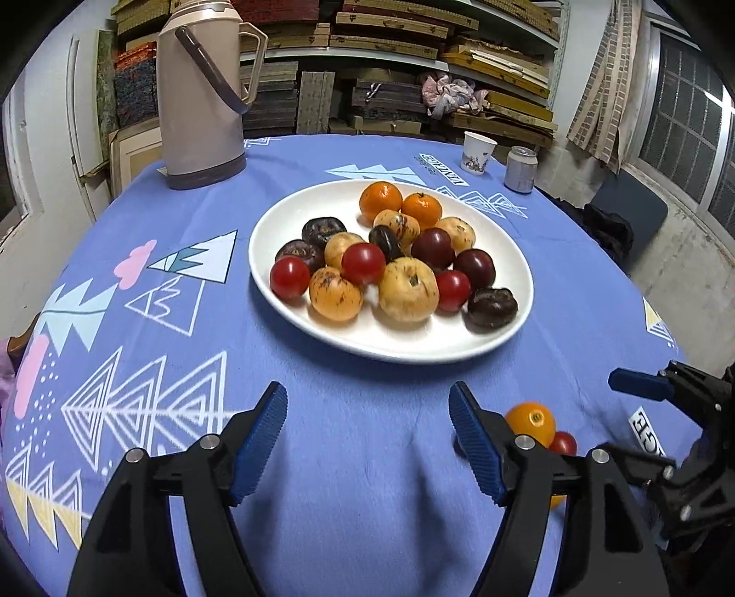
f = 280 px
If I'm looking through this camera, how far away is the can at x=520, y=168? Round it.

45cm or so.

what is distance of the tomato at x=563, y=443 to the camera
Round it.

It's about 14cm away.

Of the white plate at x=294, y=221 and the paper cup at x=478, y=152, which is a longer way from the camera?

The paper cup sits farther back.

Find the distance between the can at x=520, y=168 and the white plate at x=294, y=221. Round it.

Roughly 46cm in a straight line.

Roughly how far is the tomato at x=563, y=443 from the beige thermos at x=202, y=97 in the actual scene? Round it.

~57cm

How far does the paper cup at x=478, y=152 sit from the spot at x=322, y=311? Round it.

It's about 52cm.

